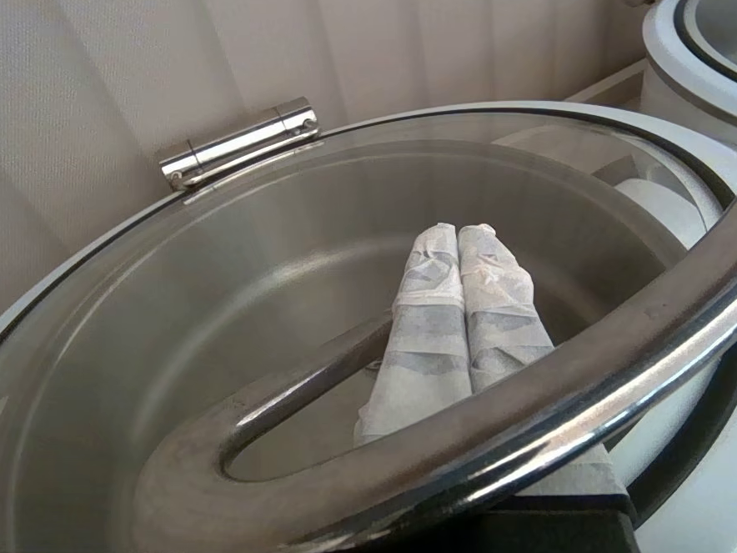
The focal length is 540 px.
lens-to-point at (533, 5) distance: 50.0 cm
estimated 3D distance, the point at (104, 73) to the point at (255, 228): 14.1 cm
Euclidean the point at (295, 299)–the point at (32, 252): 19.1 cm
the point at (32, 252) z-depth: 40.0 cm
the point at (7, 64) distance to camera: 34.2 cm
